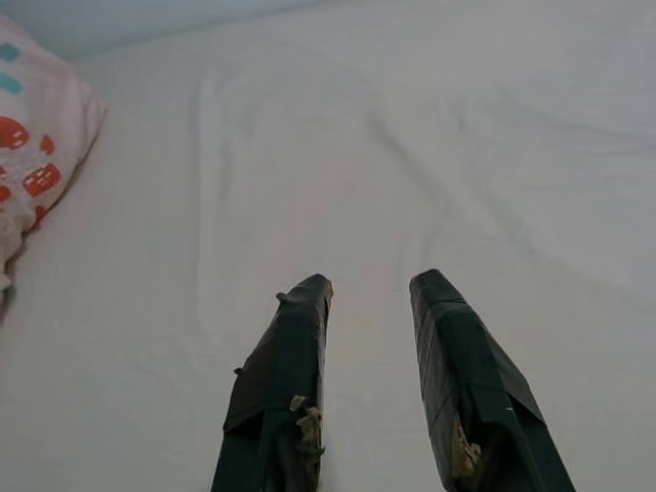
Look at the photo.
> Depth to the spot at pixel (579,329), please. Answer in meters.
Its depth is about 0.237 meters.
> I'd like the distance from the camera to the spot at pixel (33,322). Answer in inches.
The depth is 13.7 inches.
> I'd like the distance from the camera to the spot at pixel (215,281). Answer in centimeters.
It's roughly 32.3 centimeters from the lens.
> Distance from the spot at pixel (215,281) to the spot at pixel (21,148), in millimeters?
~269 millimeters
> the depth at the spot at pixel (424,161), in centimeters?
36.9 centimeters, roughly.
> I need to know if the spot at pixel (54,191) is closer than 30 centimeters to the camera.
No.
